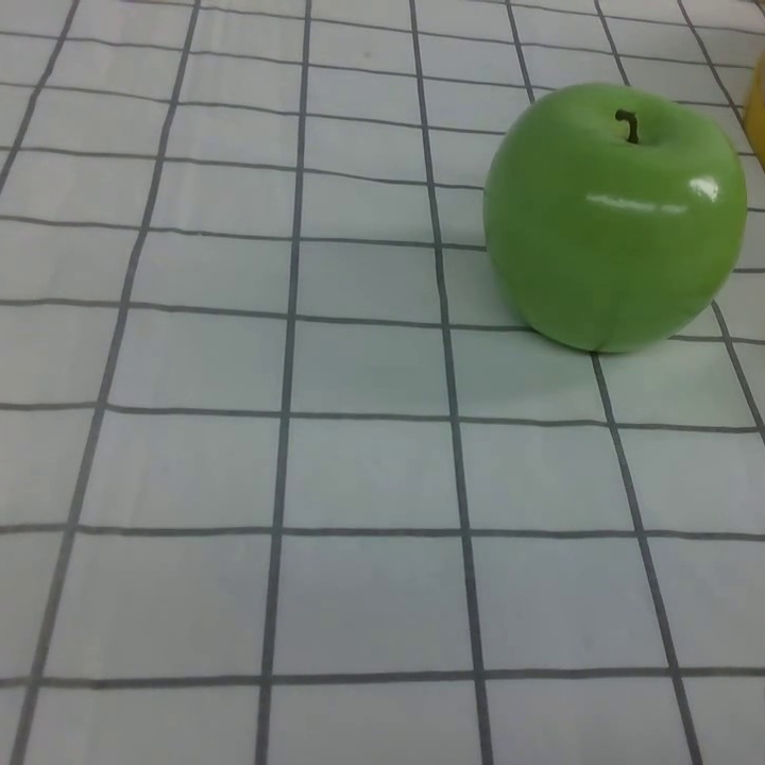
Counting pixel columns from the left edge, does the green apple come before the middle column?
No

Turning the photo upside down by spinning it 180 degrees, on which side would the green apple appear, left or right?
Left

